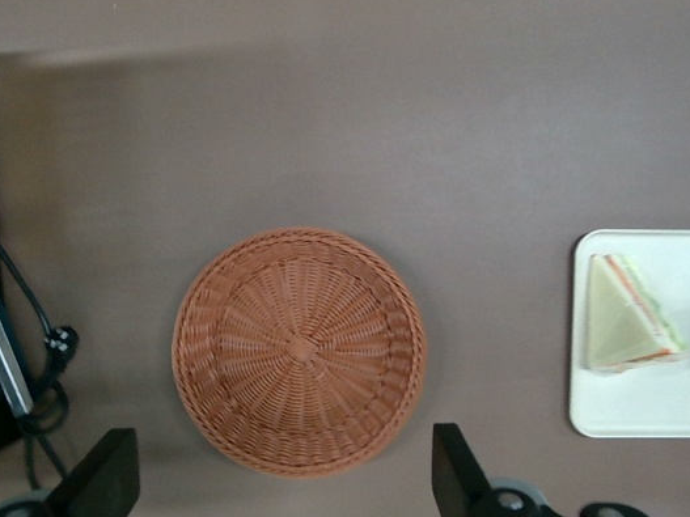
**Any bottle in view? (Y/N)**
N

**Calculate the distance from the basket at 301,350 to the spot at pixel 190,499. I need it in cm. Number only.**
25

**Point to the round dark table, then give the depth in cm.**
no round dark table in this image

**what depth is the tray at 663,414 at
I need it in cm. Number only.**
64

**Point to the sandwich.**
631,331

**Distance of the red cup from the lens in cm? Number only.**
no red cup in this image

